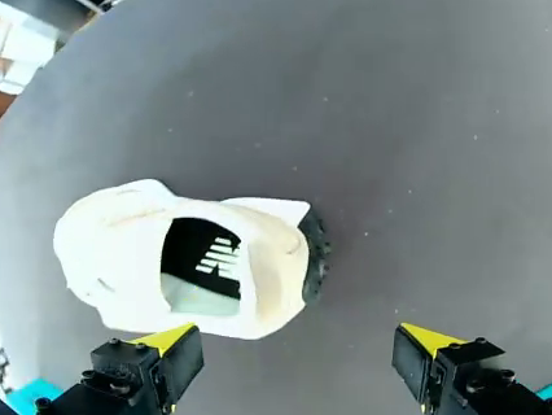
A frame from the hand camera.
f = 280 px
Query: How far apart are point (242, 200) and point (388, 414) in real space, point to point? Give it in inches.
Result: 10.5
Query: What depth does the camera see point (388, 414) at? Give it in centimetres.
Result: 21.0
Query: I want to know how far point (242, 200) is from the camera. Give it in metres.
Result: 0.235
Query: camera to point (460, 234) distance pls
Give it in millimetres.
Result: 198
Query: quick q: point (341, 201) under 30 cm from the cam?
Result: Yes
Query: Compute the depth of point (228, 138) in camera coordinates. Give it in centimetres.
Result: 24.3
